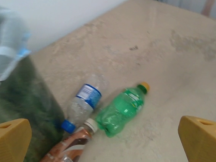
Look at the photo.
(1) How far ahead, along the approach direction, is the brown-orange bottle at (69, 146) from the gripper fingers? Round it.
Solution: About 12 centimetres.
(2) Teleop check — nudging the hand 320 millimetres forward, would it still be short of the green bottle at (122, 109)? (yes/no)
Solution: No.
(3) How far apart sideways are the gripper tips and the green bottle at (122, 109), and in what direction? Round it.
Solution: 4 centimetres to the right.
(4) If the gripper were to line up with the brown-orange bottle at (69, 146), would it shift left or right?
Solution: Left.
